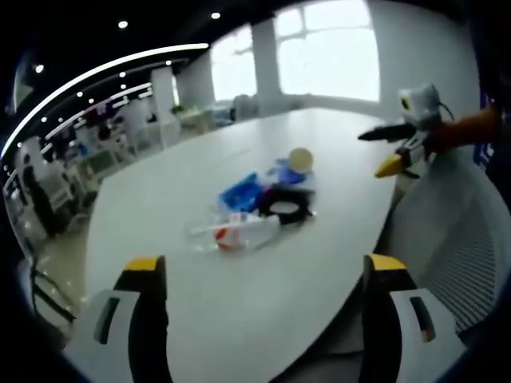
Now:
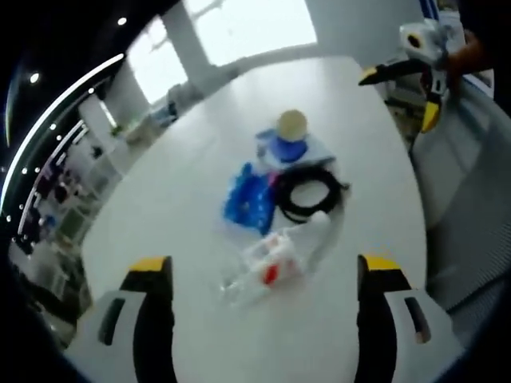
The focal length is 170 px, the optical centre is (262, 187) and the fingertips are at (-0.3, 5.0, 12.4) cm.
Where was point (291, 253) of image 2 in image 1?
[240, 228]
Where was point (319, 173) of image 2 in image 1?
[299, 199]
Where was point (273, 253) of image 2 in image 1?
[231, 224]
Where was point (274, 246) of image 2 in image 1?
[234, 220]
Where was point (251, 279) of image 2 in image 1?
[209, 232]
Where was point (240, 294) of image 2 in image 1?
[200, 240]
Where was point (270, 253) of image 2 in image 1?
[229, 223]
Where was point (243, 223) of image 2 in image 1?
[228, 206]
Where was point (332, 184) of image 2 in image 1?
[302, 208]
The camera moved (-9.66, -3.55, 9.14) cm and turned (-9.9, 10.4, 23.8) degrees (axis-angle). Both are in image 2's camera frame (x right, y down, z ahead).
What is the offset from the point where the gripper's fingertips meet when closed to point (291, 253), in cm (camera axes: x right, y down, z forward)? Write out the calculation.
Same point in image 1: (240, 228)
Lens distortion: small
Without the rotation = (240, 228) rotated by (9.9, -10.4, -23.8) degrees = (222, 211)
Parallax in x = 222 - 291 = -69 px
Pixels from centre = 222 - 262 = -40 px
Depth = (focal length * move right - pixels from centre * move ahead) / parallax = (170 * (-9.66) - (-40) * 9.14) / (-69) = (-1642.2 - (-365.6)) / (-69) = -1276.6 / (-69) = 18.5 cm
Right of the camera: about 3.3 cm
Down from the camera: about 7.6 cm
Offset = (right, down, depth) - fingertips = (3.3, 7.6, 18.5) - (-0.3, 5.0, 12.4) = (3.6, 2.6, 6.1) cm
If I closed now, would that point be between the fingertips? no
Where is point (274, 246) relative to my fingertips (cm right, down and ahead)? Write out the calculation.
Same point in image 1: (234, 220)
Lens distortion: small
Without the rotation = (234, 220) rotated by (9.9, -10.4, -23.8) degrees = (213, 207)
Parallax in x = 213 - 274 = -61 px
Pixels from centre = 213 - 262 = -49 px
Depth = (focal length * move right - pixels from centre * move ahead) / parallax = (170 * (-9.66) - (-49) * 9.14) / (-61) = (-1642.2 - (-447.86)) / (-61) = -1194.34 / (-61) = 19.6 cm
Right of the camera: about 1.4 cm
Down from the camera: about 7.0 cm
Offset = (right, down, depth) - fingertips = (1.4, 7.0, 19.6) - (-0.3, 5.0, 12.4) = (1.7, 2.0, 7.2) cm
If I closed now, would that point be between the fingertips? no
